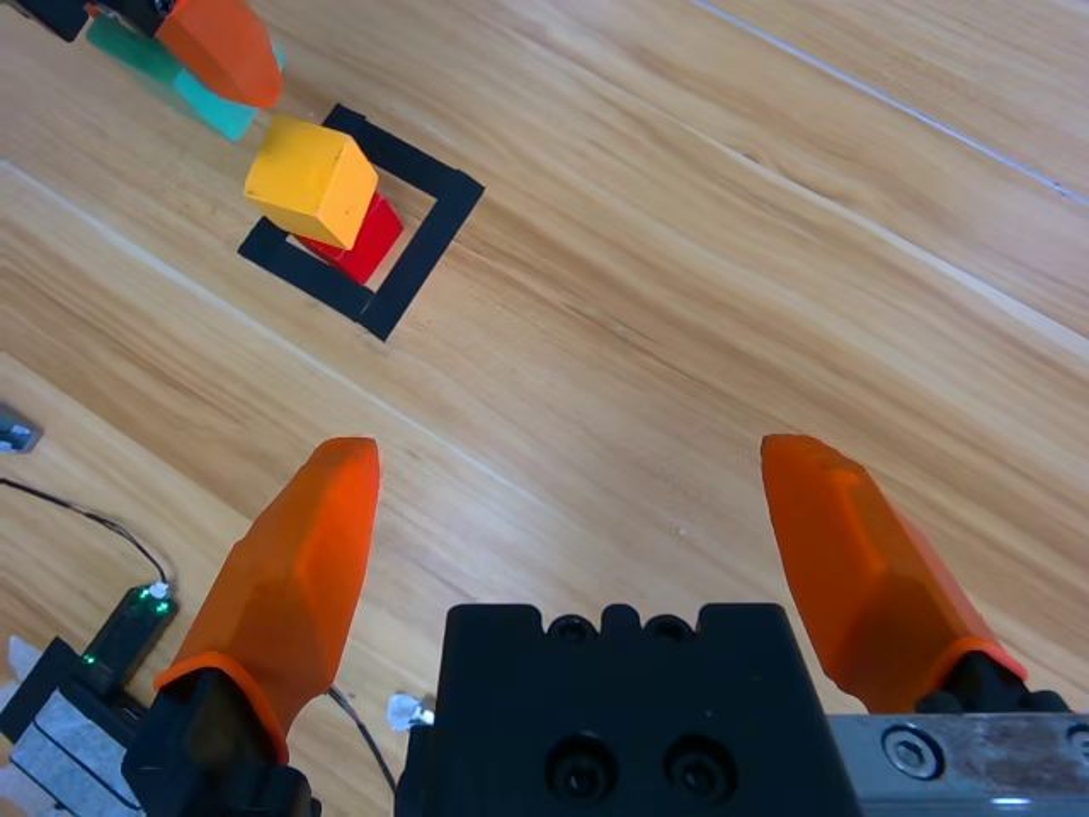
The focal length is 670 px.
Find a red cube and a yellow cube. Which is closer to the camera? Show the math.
Red cube: pixel (380, 230), depth ~ 34.7 cm
Yellow cube: pixel (312, 182), depth ~ 28.9 cm
Compare the depths: 28.9 < 34.7
Closer: yellow cube
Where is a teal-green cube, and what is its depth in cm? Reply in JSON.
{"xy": [138, 51], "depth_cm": 22.2}
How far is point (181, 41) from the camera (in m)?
0.205
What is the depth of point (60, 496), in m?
0.363
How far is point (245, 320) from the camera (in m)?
0.368
